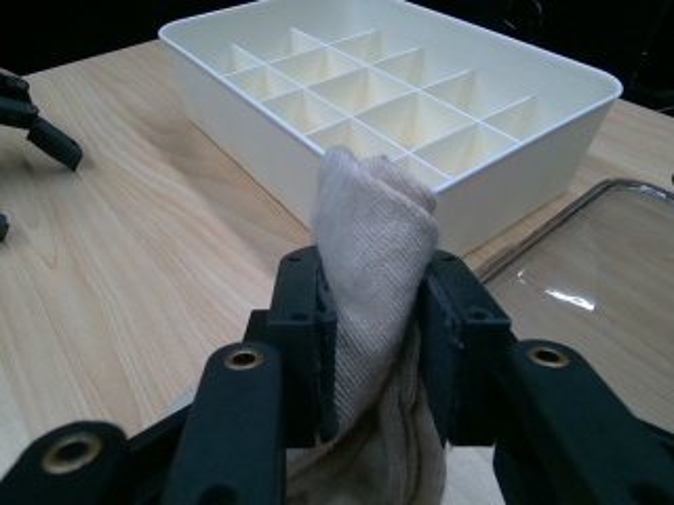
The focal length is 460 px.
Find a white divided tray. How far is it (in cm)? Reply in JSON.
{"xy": [373, 76], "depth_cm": 36.8}
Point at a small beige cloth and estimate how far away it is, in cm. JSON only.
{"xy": [386, 226], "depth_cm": 8.9}
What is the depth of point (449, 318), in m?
0.076
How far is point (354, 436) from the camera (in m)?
0.096
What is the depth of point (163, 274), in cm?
28.0
